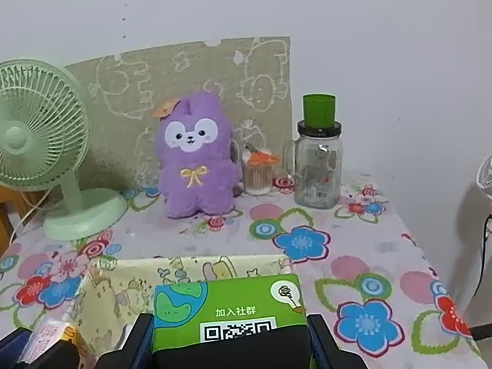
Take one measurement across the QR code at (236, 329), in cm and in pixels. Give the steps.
Physical span: about 2.3 cm
Edge pixels: (200, 332), (276, 326)
Span in the image = sqrt((276 - 200)^2 + (332 - 326)^2) = 76 px
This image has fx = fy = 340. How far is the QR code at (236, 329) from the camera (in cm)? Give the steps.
Distance = focal length * physical span / span in the image = 340 * 2.3 / 76 = 10.3 cm
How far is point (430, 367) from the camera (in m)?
0.286
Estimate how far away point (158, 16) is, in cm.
51.2
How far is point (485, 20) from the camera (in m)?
0.461
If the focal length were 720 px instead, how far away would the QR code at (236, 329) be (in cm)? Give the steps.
Distance = focal length * physical span / span in the image = 720 * 2.3 / 76 = 21.8 cm
